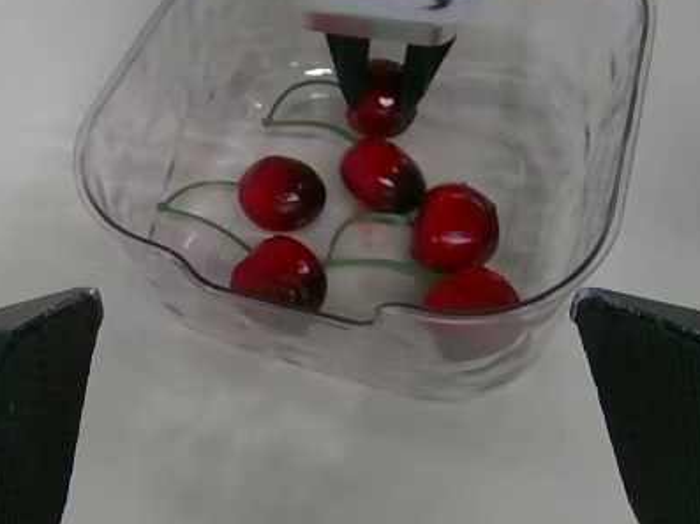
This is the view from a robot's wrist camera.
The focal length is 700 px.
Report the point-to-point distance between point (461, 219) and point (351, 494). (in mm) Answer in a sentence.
Measured point to point, point (461, 219) and point (351, 494) are 96mm apart.

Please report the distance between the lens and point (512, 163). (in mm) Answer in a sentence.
The scene depth at point (512, 163) is 270mm.

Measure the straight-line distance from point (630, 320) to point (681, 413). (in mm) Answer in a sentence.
The estimated distance from point (681, 413) to point (630, 320) is 15mm.

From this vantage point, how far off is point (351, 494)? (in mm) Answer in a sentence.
The distance from the camera to point (351, 494) is 203mm.

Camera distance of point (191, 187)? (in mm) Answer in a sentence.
Seen from the camera, point (191, 187) lies at a depth of 267mm.

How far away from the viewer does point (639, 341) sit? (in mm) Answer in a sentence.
The camera is separated from point (639, 341) by 88mm.

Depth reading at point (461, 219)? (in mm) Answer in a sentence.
Point (461, 219) has a depth from the camera of 238mm.

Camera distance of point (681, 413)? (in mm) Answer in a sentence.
Point (681, 413) appears at a camera distance of 79mm.

